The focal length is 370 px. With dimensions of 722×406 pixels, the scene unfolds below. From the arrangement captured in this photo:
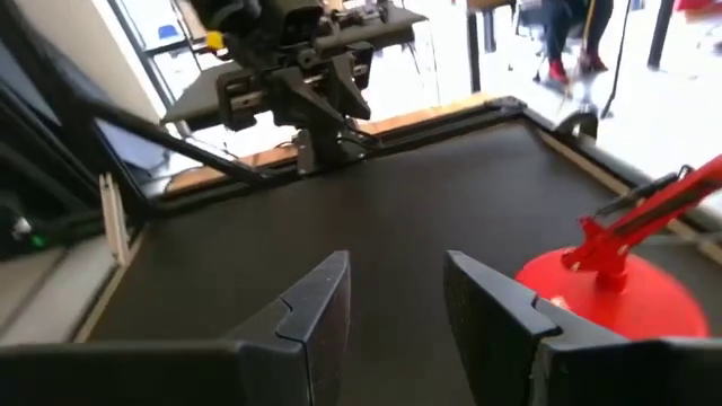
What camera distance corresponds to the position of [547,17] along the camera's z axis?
8.532ft

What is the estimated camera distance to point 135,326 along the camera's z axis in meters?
0.455

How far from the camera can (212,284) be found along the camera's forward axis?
48.9 centimetres

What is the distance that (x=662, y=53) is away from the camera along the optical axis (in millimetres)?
2859

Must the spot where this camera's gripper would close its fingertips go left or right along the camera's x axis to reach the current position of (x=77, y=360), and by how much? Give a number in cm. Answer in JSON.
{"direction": "left", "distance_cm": 3.8}

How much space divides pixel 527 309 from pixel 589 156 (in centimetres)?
54.9

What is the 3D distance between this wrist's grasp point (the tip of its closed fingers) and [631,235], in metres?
0.256

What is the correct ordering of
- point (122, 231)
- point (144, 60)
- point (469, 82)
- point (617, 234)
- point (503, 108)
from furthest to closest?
point (144, 60)
point (469, 82)
point (503, 108)
point (122, 231)
point (617, 234)

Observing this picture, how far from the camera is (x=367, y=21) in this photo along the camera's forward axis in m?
1.029

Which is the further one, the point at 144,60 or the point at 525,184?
the point at 144,60

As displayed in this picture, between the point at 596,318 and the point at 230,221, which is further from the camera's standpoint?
the point at 230,221

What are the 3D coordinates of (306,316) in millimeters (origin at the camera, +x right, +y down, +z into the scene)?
(-11, 20, 65)

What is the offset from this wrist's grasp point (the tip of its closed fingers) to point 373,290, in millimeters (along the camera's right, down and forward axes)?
(-4, 80, 311)

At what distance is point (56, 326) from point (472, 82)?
274.2cm

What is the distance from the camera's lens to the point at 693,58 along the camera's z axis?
277.8 centimetres

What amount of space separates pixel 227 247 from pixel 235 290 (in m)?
0.101

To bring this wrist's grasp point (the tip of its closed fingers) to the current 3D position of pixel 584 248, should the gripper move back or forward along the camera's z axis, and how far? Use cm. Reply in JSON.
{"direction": "forward", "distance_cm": 19.3}

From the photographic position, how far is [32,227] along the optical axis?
68.3cm

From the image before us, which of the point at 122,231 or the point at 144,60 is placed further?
the point at 144,60

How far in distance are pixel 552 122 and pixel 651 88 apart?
2662mm

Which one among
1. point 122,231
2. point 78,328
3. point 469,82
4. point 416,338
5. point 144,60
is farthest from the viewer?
point 144,60

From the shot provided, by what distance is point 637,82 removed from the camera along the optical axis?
267.2 centimetres

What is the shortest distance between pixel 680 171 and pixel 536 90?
9.825 feet

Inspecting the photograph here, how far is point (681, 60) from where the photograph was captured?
278.6 cm

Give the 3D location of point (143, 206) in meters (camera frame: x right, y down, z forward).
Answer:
(-0.405, 0.004, 0.654)

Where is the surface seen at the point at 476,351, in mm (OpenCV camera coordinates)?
(24, 33, 82)

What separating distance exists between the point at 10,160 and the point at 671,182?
2.990 meters
